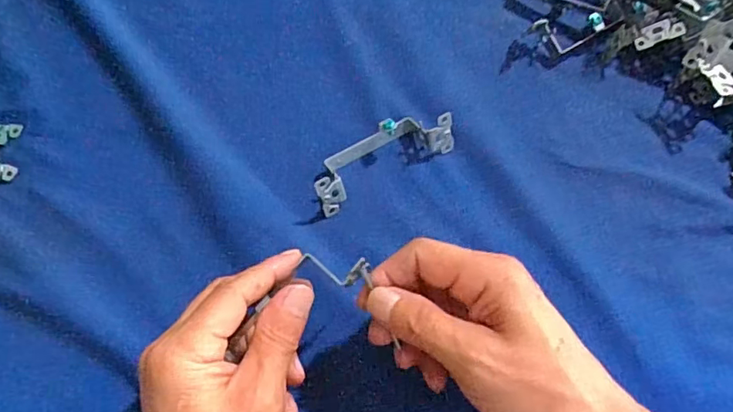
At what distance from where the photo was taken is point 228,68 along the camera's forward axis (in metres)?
0.401

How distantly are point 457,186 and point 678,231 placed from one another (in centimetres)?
14.9

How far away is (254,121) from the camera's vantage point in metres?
0.384

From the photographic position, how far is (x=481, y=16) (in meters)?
0.432

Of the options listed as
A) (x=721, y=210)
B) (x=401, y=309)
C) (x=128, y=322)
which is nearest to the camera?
(x=401, y=309)

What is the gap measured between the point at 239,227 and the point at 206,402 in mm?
138

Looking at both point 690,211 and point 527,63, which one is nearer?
point 690,211

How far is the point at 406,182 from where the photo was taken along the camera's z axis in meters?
0.371

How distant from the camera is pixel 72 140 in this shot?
383 mm

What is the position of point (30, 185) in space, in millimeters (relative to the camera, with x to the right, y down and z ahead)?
(-234, -14, 368)

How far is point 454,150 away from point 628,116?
13.6 cm

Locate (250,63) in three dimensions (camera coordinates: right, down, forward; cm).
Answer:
(-8.9, -10.9, 40.4)

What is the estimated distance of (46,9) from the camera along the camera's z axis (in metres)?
0.423

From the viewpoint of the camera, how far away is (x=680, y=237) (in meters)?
0.351

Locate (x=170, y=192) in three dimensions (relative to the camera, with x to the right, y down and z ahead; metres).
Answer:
(-0.134, -0.009, 0.362)

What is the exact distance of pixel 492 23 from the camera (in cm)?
42.8

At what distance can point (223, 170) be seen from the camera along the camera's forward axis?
0.368 m

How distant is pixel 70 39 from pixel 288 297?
0.298m

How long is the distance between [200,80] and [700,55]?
0.356 m

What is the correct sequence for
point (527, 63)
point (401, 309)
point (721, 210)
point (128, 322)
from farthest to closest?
point (527, 63)
point (721, 210)
point (128, 322)
point (401, 309)

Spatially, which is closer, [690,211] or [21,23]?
[690,211]

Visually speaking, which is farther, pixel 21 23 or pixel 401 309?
pixel 21 23

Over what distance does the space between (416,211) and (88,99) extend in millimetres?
258
